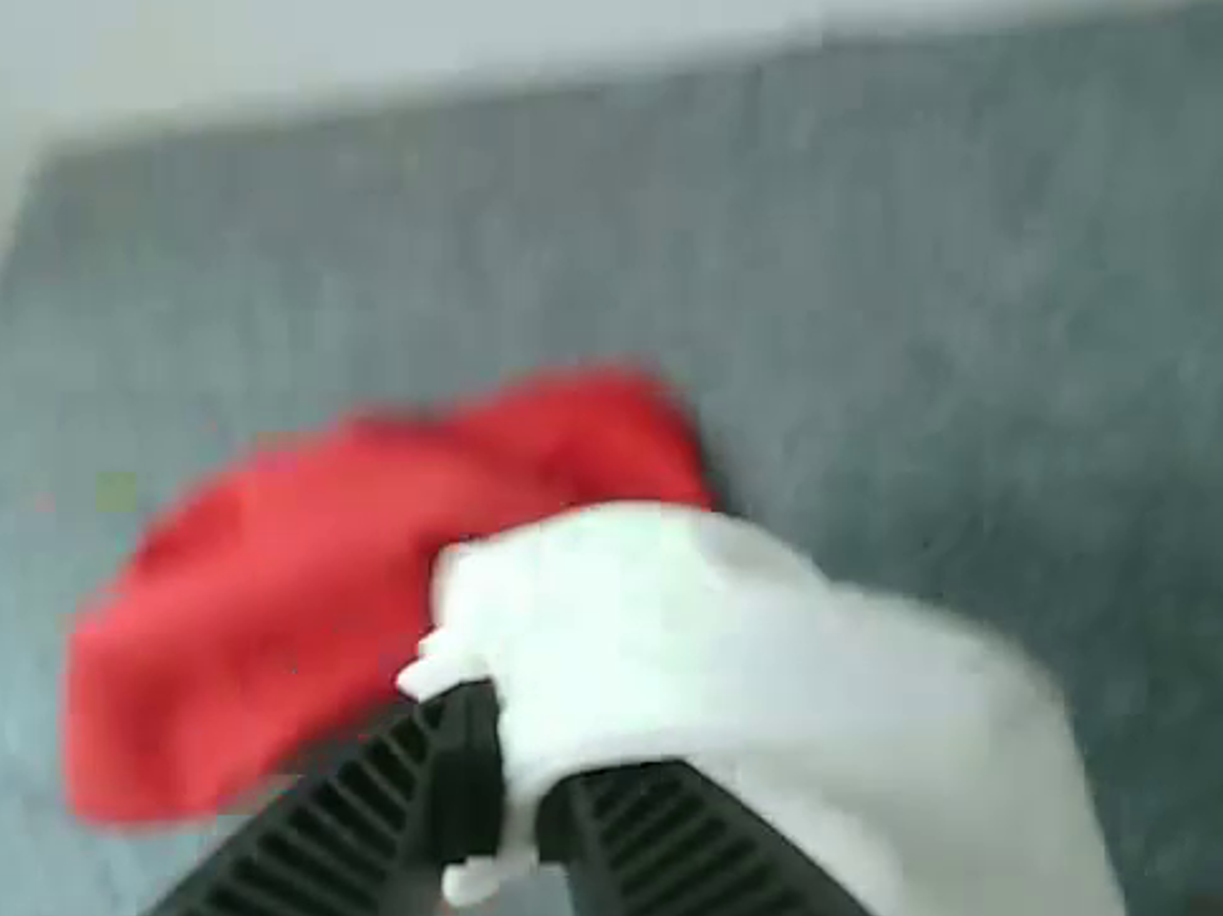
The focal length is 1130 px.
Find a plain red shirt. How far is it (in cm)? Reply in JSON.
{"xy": [316, 574], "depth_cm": 28.9}
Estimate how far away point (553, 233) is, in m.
0.424
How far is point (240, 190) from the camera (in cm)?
49.6
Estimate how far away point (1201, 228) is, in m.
0.340
